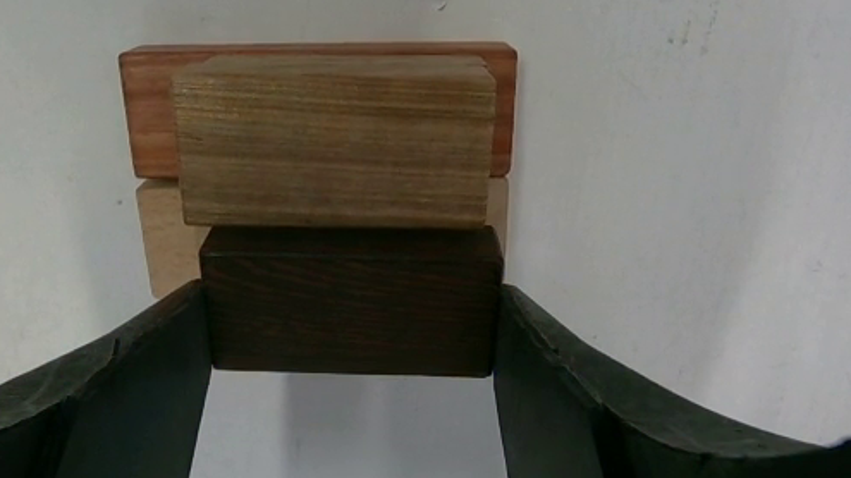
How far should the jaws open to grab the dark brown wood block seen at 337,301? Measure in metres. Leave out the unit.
0.031

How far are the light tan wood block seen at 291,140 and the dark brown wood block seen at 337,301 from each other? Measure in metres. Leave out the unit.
0.034

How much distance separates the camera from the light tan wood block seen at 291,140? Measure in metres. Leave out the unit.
0.126

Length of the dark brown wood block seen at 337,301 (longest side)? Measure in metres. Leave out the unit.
0.059

